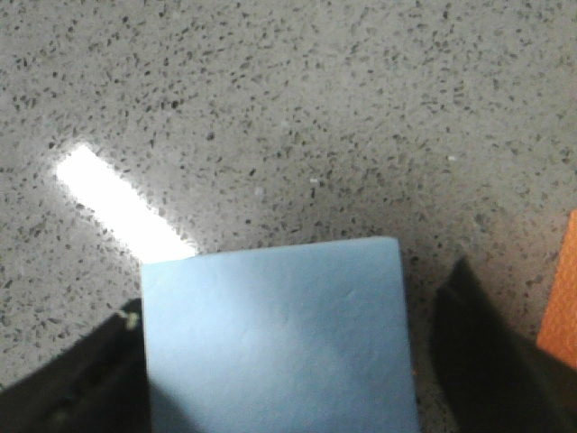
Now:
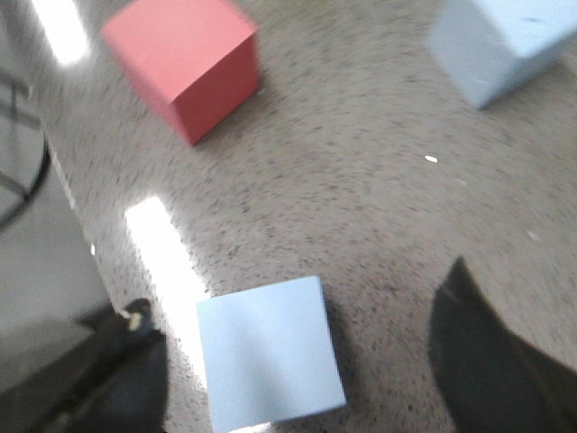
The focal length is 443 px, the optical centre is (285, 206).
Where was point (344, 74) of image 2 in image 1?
out of view
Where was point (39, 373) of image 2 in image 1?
on the gripper
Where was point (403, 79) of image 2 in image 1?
out of view
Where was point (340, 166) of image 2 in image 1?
out of view
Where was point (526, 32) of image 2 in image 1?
out of view
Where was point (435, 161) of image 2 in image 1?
out of view
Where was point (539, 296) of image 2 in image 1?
[395, 48]
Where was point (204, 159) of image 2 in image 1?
out of view
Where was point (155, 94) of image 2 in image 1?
out of view
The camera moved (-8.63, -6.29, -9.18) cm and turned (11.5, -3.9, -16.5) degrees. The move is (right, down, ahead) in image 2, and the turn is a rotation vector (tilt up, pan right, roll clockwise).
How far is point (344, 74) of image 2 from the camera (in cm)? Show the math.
In image 1: out of view, so can't triangulate
Estimated depth ≈ 30.4 cm
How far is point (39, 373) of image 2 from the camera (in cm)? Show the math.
In image 1: it moves with the camera, so can't triangulate
Estimated depth ≈ 8.1 cm
